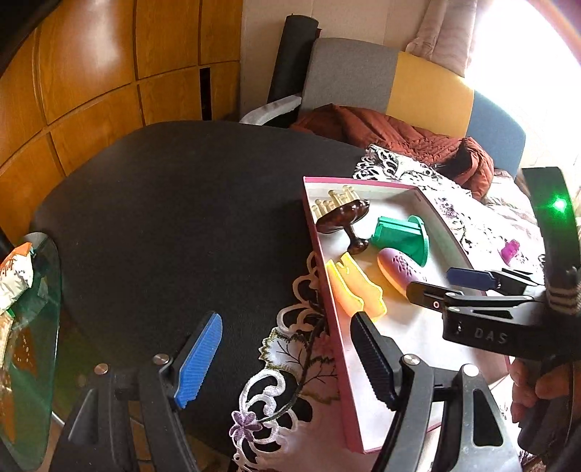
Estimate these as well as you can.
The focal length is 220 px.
* **the desk seen at (x=174, y=203) distance from lens:** 279 millimeters
* **the spot at (x=298, y=295) depth from viewpoint:** 203 millimeters
* **farther from camera (the spot at (x=336, y=279) vs the spot at (x=386, y=163)):** the spot at (x=386, y=163)
